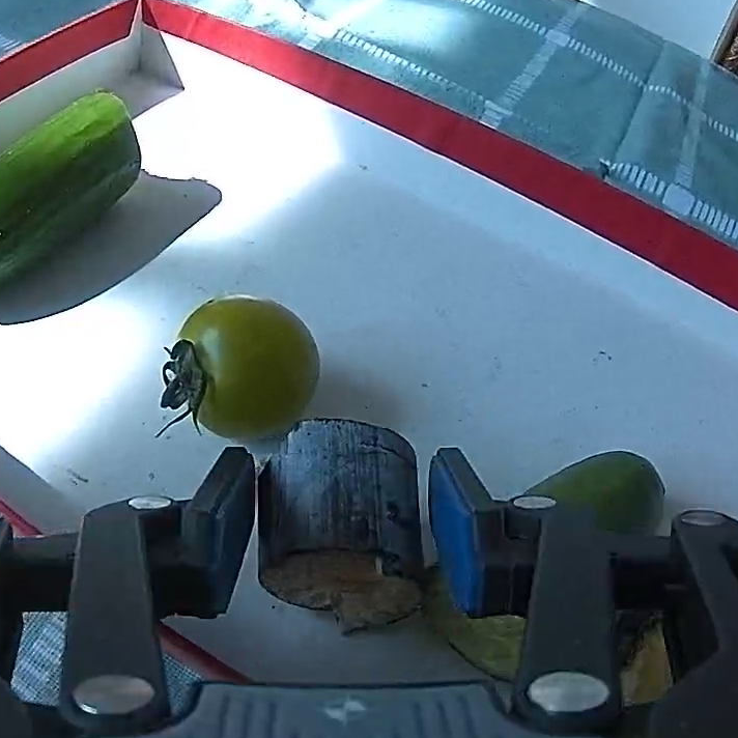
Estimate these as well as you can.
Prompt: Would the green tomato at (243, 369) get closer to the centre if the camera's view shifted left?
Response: yes

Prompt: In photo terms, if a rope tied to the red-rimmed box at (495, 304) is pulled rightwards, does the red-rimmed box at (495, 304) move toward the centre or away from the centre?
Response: away from the centre

